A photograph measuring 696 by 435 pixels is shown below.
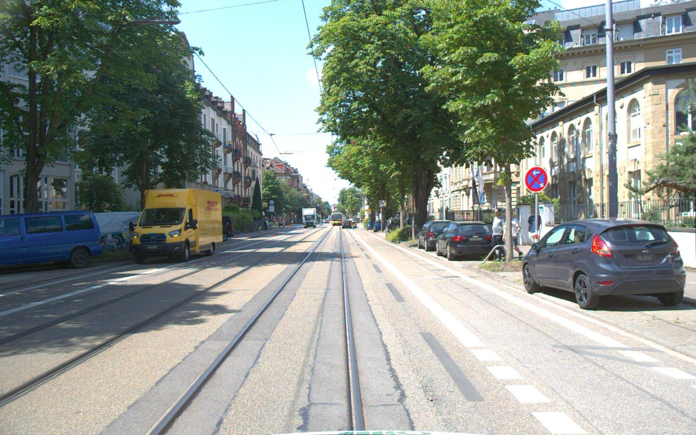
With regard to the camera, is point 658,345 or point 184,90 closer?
point 658,345

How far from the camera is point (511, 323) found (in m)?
8.39

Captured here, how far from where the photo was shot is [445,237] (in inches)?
916

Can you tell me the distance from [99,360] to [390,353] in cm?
323

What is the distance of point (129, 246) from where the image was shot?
24.6m

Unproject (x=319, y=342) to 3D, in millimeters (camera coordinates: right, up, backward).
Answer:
(-420, -1525, -7290)

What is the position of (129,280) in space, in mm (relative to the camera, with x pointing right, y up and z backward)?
(-5941, -1687, -15484)

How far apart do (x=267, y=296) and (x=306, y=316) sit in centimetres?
257

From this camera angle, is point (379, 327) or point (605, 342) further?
point (379, 327)

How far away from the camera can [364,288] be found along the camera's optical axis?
1282 cm

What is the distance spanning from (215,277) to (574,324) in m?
10.1

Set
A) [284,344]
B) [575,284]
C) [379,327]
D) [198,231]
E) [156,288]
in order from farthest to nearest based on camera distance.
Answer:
[198,231], [156,288], [575,284], [379,327], [284,344]

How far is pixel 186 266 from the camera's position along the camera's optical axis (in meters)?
20.1

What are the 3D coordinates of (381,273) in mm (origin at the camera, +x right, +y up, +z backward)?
(767, -1560, -15989)

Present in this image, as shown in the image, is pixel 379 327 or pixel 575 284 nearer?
pixel 379 327

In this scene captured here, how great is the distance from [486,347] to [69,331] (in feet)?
18.8

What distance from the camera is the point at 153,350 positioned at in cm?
694

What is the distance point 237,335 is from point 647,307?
22.2 ft

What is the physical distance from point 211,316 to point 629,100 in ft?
90.8

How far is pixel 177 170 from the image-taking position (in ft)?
122

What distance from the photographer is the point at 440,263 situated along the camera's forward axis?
20.3 m

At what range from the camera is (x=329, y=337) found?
25.1ft

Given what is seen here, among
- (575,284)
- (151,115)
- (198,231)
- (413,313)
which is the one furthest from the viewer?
(151,115)
